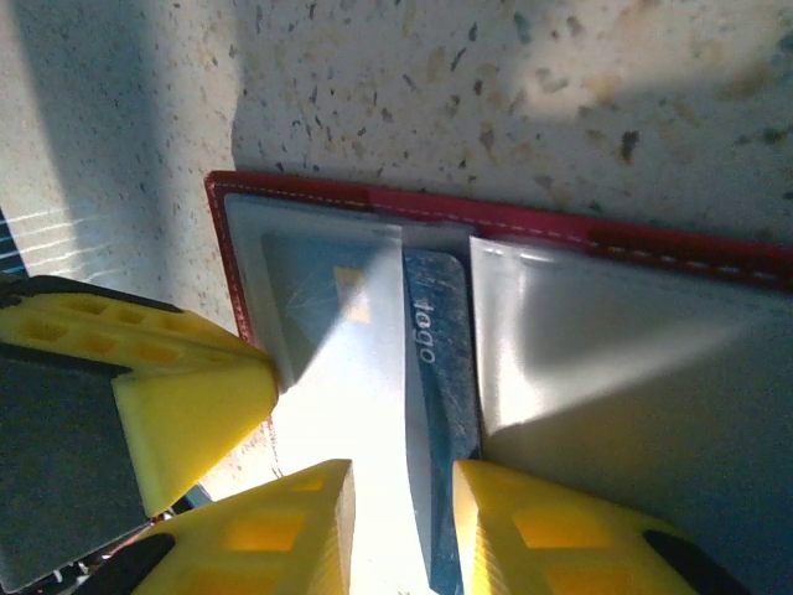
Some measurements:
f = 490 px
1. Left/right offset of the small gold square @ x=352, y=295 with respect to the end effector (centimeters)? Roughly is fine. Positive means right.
-1
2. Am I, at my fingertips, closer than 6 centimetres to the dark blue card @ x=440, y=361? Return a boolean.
true
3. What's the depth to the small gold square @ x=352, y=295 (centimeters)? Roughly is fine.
10
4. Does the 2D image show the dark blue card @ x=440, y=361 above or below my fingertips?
above
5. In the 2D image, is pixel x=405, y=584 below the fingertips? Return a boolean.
true
